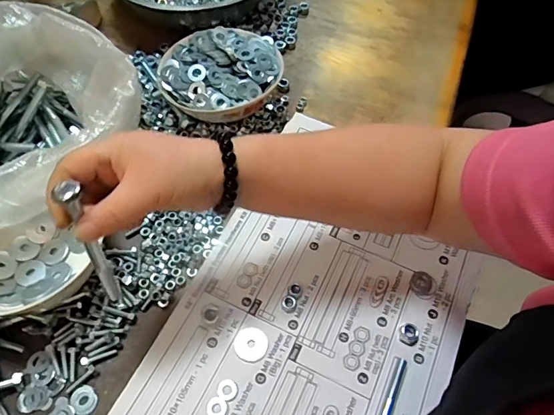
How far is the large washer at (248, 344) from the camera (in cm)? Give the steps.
Opposite edges: (233, 344), (268, 344)
Real size ≈ 3.1 cm
Size in the image = 268 - 233 = 35 px
Focal length ≈ 430 px
Depth = focal length × real size / size in the image = 430 × 3.1 / 35 = 38.1 cm
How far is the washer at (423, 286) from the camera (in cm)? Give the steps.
Opposite edges: (422, 271), (422, 298)
Real size ≈ 2.5 cm
Size in the image = 298 - 271 = 27 px
Depth = focal length × real size / size in the image = 430 × 2.5 / 27 = 39.8 cm
